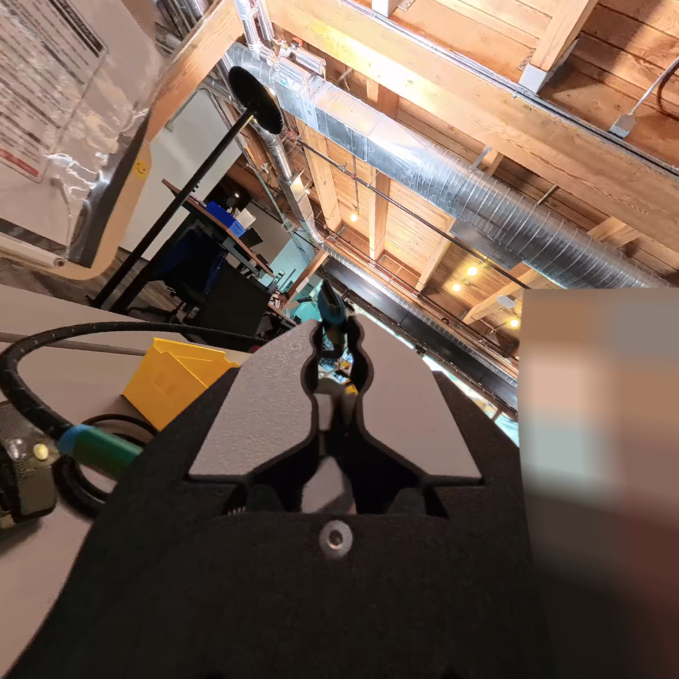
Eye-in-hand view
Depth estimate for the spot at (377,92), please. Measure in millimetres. Looks like 2647 mm.
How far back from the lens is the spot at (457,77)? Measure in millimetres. 2025 mm from the camera.
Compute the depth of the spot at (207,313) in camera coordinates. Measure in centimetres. 148.2 cm or so.
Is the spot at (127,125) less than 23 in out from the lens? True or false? true
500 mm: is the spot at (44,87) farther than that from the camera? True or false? false
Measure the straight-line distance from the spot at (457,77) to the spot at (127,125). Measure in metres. Best guess: 2.543 m.
